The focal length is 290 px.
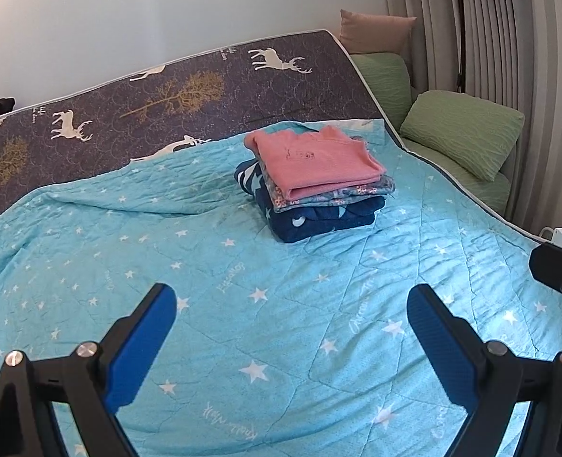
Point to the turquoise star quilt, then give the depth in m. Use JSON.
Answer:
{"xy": [255, 335], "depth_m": 0.342}

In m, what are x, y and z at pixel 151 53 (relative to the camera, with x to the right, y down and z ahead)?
(-0.614, -0.802, 1.091)

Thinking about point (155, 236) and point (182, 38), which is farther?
point (182, 38)

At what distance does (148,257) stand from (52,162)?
888 mm

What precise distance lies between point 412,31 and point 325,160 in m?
1.261

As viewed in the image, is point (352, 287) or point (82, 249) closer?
point (352, 287)

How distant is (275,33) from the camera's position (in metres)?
1.186

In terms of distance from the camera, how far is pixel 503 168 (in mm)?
868

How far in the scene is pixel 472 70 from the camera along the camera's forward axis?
2.975 feet

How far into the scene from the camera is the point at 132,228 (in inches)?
29.58

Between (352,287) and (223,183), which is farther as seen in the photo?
(223,183)

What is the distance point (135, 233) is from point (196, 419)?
47.0 cm

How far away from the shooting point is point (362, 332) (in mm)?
321

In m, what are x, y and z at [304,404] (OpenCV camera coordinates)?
(0.022, 0.177, 0.256)

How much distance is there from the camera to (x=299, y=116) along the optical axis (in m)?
1.038

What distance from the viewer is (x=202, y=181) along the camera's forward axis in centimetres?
85.3

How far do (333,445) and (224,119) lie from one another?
3.432 feet

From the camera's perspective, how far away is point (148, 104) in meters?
1.036
